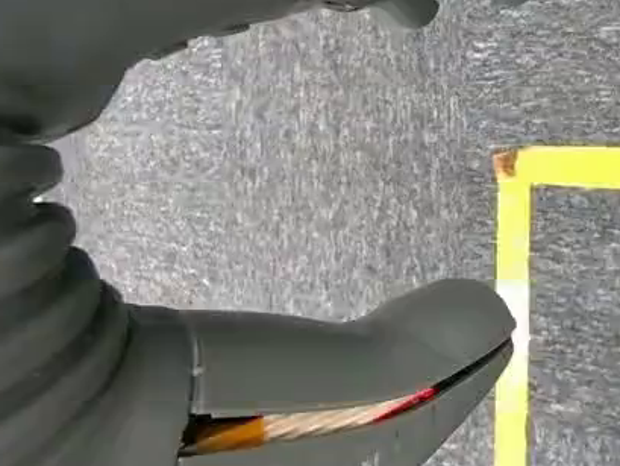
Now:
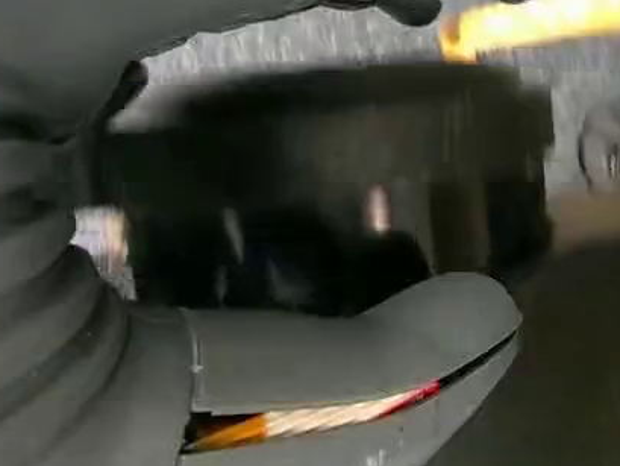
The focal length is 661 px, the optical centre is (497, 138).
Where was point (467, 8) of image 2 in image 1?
[525, 145]
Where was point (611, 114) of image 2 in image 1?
out of view
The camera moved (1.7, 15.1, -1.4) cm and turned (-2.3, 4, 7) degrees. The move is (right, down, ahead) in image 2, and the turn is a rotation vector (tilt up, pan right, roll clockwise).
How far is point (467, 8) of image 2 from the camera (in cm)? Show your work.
Match in image 1: (525, 145)
Lens distortion: small
With the camera's turn undone = (525, 145) rotated by (2.3, -4, -7) degrees = (478, 118)
Shift in y = 118 - 8 = 110 px
Pixels from centre = 118 - 138 = -20 px
Depth = (focal length · move down - pixels from centre · move ahead) / shift = (661 · 15.1 - (-20) · (-1.4)) / 110 = (9981.1 - 28) / 110 = 9953.1 / 110 = 90.5 cm
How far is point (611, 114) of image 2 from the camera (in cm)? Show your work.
Match in image 1: out of view, so can't triangulate
Depth by eye ≈ 83.0 cm
